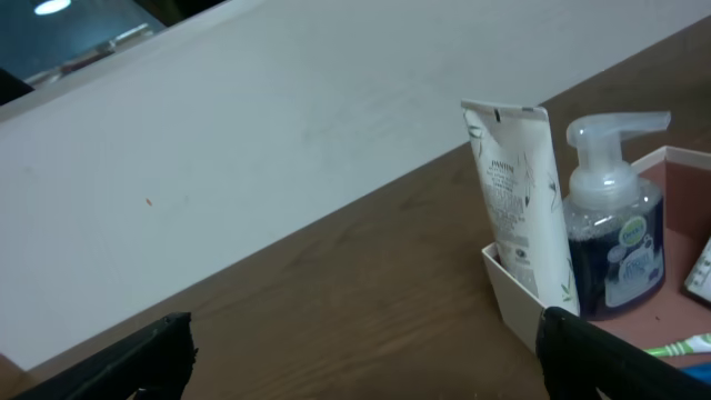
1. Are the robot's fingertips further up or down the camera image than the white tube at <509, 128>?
down
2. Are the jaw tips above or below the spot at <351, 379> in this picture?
above
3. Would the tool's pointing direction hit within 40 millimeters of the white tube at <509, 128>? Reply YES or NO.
NO
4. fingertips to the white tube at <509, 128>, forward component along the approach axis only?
13.7 centimeters
